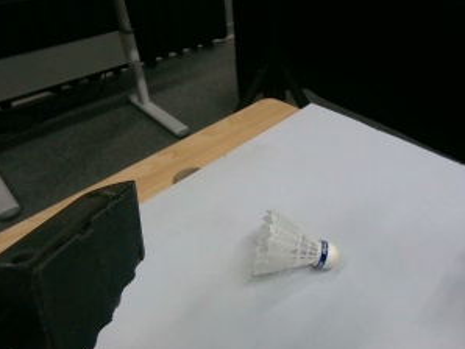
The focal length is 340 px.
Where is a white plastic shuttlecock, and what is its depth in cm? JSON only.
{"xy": [289, 250], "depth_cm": 29.8}
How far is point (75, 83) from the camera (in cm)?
186.9
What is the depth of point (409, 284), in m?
0.319
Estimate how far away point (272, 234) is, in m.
0.290
